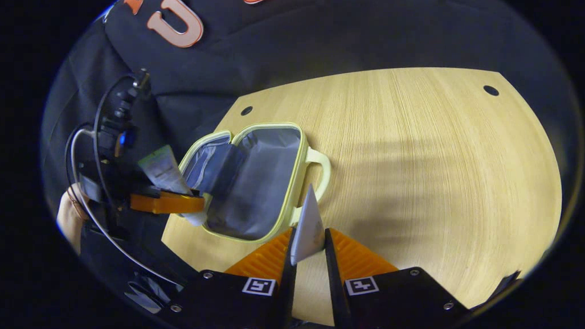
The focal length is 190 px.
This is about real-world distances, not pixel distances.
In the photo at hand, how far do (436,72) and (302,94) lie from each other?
49.0 cm

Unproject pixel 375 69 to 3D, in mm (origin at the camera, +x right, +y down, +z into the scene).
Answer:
(286, -373, 512)

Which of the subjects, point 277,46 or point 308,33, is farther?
point 277,46

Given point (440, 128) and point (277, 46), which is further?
point (277, 46)

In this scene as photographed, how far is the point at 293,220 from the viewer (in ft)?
1.047

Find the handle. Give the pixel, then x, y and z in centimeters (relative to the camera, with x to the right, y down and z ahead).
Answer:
(326, 173), at (5.9, 1.9, 31.7)

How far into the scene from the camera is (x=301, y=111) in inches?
21.63

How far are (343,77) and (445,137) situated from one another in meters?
0.421

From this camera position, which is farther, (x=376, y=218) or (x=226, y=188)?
(x=226, y=188)

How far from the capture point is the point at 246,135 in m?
0.503

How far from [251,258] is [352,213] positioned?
0.260m

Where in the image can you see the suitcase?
[252, 185]

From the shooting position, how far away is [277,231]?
0.294 metres

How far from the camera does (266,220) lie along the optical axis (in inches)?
14.81

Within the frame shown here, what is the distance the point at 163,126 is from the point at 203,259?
836 millimetres

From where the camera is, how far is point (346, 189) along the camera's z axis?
13.81 inches

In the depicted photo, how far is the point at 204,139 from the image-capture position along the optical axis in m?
0.579

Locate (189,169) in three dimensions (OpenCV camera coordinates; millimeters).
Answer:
(-356, 24, 562)

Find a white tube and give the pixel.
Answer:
[309, 223]

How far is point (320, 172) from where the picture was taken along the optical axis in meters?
0.399
